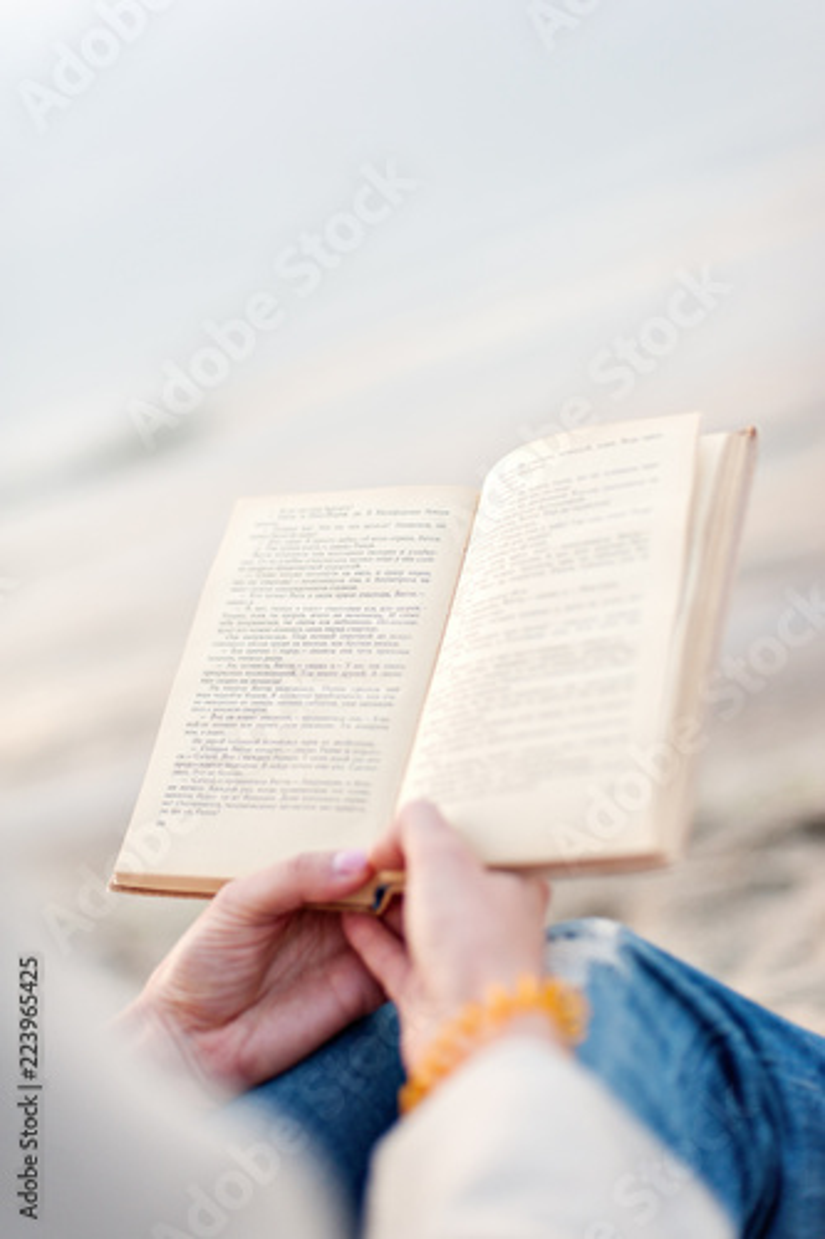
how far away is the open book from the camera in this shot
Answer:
0.796 metres.
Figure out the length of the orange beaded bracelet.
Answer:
0.066 metres.
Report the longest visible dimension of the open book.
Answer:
0.265 metres.
